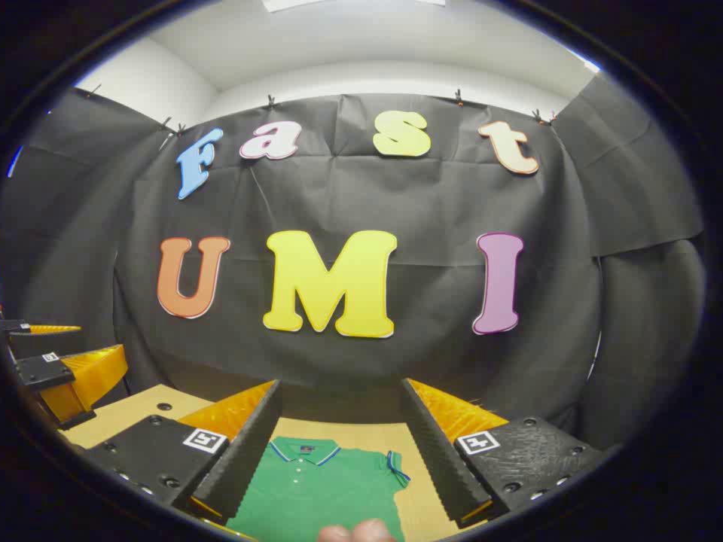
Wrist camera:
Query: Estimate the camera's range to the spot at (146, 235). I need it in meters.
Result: 0.629 m
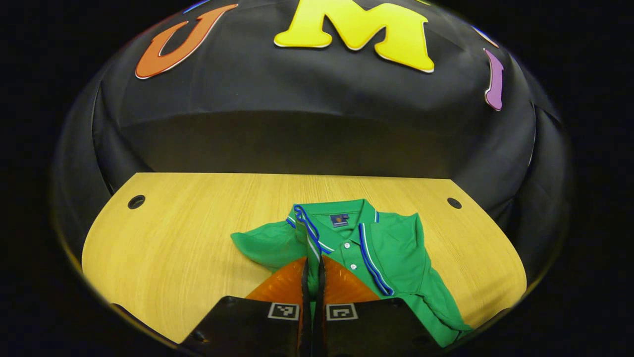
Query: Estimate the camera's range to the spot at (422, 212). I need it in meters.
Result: 0.274 m
